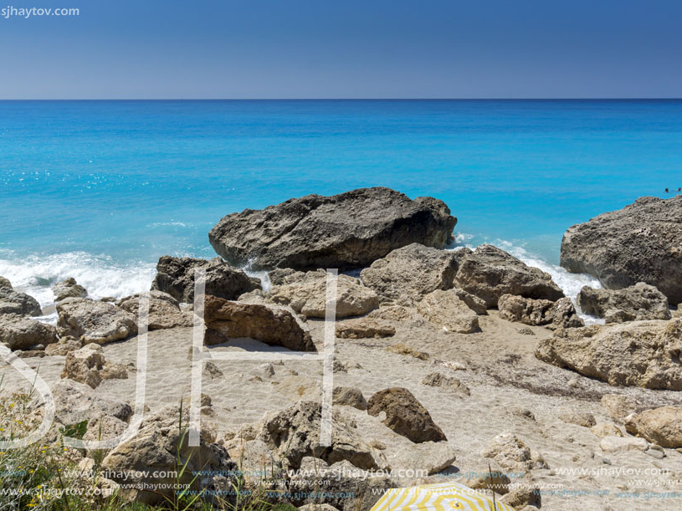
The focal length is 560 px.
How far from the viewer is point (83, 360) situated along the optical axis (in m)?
6.61

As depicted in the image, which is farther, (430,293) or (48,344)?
(430,293)

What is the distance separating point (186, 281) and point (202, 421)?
7245 mm

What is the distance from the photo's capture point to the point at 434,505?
3.34 metres

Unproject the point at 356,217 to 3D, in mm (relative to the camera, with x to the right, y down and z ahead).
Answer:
(390, -997, 14430)

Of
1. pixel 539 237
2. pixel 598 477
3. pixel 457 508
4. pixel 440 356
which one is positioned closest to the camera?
pixel 457 508

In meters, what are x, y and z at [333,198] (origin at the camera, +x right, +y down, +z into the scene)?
(-0.20, -1.55, 15.16)

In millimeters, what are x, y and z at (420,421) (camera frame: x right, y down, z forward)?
(779, 1623, 5462)

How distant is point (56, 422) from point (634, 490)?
4.93 metres

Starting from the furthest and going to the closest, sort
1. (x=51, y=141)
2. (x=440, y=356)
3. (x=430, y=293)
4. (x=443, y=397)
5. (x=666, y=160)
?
(x=51, y=141) > (x=666, y=160) > (x=430, y=293) > (x=440, y=356) > (x=443, y=397)

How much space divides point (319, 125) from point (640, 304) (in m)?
65.4

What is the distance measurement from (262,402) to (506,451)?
254 centimetres

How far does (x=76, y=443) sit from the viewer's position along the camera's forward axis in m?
4.24

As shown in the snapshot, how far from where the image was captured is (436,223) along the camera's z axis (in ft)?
50.3

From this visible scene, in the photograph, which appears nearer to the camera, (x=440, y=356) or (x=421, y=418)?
(x=421, y=418)

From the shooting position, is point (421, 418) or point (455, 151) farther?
point (455, 151)

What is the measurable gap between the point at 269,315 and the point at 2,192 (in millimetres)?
24035

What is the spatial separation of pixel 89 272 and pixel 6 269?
2.34 m

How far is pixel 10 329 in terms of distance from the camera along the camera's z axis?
8.50m

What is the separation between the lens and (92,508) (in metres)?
3.35

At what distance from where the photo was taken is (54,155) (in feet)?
133

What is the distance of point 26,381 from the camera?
6.51 metres

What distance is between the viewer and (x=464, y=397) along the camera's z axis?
22.0ft
